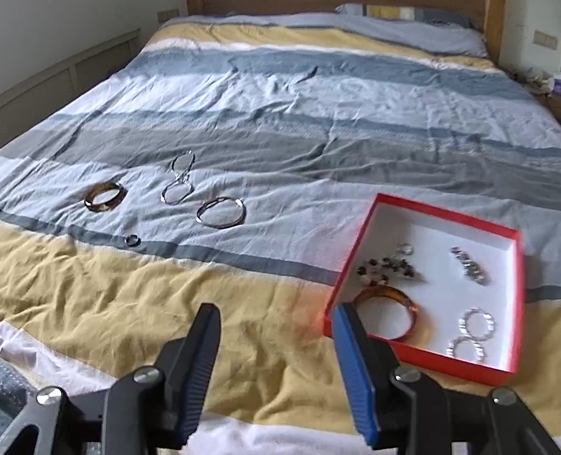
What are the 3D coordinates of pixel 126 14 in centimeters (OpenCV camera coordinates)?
(-103.7, -144.0, 176.6)

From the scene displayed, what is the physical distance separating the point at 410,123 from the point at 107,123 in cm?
75.5

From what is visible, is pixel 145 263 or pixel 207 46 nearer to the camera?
pixel 145 263

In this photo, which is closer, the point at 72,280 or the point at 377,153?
the point at 72,280

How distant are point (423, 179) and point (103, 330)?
512 millimetres

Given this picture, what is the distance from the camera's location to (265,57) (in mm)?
1165

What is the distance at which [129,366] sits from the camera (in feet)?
0.977

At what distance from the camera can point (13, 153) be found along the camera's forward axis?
705 mm

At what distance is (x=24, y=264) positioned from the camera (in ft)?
1.348

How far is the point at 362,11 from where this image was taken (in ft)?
4.794

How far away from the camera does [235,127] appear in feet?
2.269

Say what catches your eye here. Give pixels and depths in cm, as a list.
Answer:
- red tray (509, 293): 33.5 cm

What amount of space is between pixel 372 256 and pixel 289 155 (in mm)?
272

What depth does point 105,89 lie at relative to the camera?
1.027 m

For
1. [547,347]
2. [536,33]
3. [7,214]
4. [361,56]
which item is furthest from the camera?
[536,33]

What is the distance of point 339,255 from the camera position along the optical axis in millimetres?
413

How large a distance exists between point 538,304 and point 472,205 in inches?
7.62

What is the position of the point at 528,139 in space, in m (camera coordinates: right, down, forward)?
(0.615, -0.216, 0.647)
